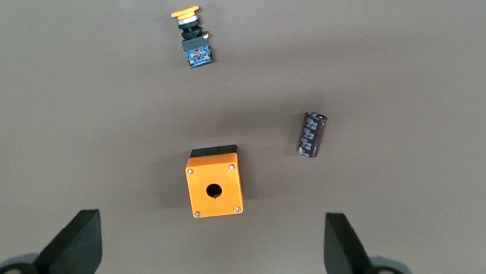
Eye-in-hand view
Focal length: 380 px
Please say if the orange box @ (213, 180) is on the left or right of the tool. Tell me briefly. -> Left, that's it.
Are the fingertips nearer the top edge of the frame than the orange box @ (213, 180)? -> No.
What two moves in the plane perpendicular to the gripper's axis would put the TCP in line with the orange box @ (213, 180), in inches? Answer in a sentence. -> It's 1.0 inches to the left and 4.6 inches down in the gripper's frame.
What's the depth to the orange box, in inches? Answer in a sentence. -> I'd say 20.9 inches.
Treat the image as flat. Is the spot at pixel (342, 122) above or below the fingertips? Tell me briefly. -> In the image, the spot at pixel (342, 122) is above the fingertips.
